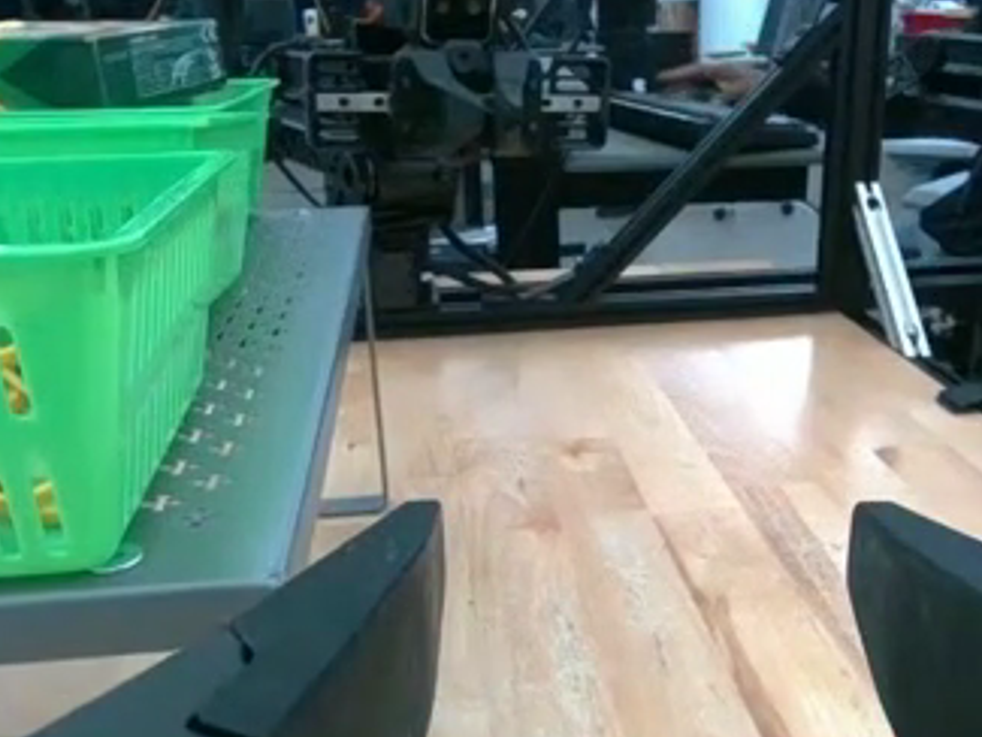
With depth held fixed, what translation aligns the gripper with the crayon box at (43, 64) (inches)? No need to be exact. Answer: 7 in left and 1 in up, then it's aligned.
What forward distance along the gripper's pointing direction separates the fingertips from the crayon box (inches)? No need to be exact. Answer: Approx. 10 in.
